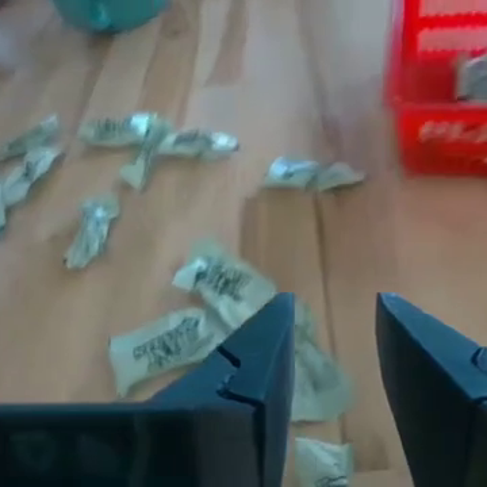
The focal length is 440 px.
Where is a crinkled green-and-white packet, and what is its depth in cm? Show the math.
Location: (322, 459)
Edge pixels: (295, 461), (352, 461)
Size in the image = 352 - 295 = 57 px
Real size ≈ 2.2 cm
Depth = focal length · real size / size in the image = 440 · 2.2 / 57 = 17.0 cm
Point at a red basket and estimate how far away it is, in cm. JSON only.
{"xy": [463, 137], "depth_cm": 22.2}
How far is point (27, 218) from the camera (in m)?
0.28
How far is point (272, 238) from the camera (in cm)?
24.5
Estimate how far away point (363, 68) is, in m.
0.34
